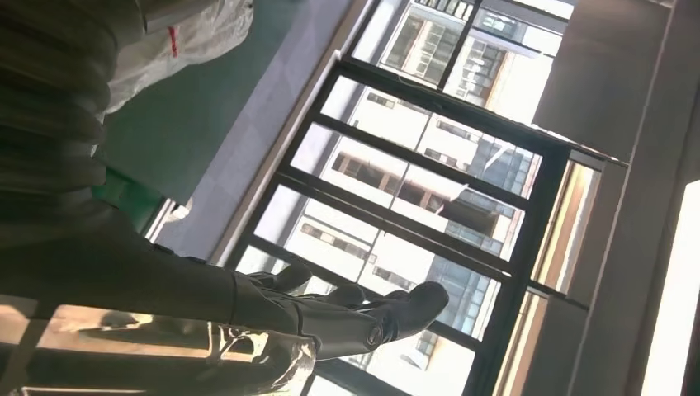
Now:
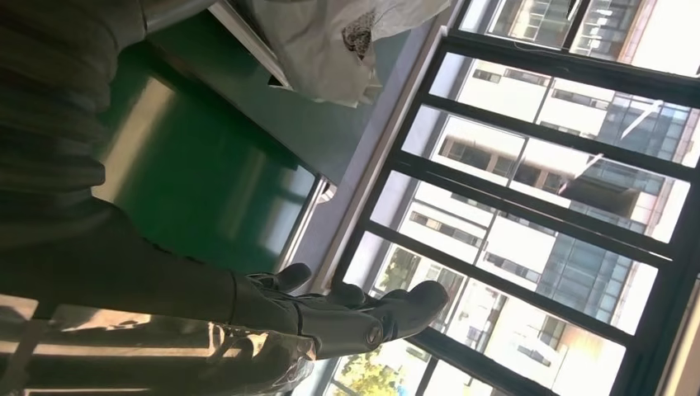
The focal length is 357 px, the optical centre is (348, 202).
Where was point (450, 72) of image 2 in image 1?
[344, 93]
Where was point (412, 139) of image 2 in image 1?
[304, 154]
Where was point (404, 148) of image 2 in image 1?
[293, 163]
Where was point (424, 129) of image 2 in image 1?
[317, 145]
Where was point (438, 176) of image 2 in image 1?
[326, 194]
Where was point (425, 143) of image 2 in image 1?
[317, 160]
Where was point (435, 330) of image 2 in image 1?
hidden
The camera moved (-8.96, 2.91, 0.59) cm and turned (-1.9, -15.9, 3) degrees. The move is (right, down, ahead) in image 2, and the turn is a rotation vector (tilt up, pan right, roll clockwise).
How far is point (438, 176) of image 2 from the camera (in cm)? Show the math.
Same point in image 1: (326, 194)
Lens distortion: small
Corrected for the turn = (326, 194) rotated by (1.9, 15.9, -3) degrees = (426, 180)
Disparity in x = 426 − 438 = -12 px
Pixels from centre = 426 − 348 = 78 px
Depth = (focal length × move right − pixels from centre × move ahead) ÷ disparity = (357 × (-8.96) − 78 × 0.59) ÷ (-12) = (-3198.72 − 46.02) ÷ (-12) = -3244.74 ÷ (-12) = 270.4 cm
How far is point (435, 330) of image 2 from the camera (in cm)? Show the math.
Same point in image 1: hidden, so can't triangulate
Estimated depth ≈ 247.7 cm
